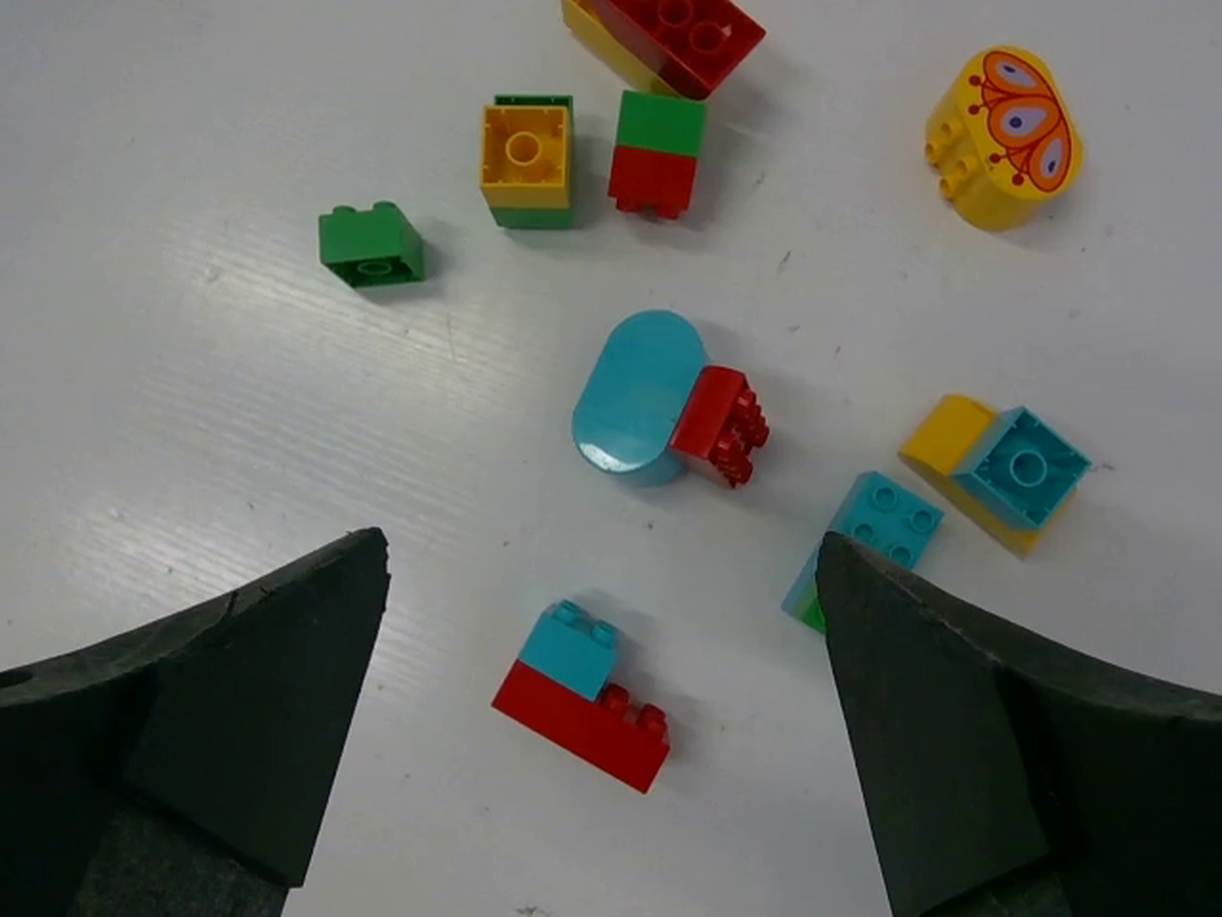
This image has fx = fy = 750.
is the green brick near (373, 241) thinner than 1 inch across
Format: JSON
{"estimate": false}
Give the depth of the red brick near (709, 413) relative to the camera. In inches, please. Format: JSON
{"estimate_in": 10}
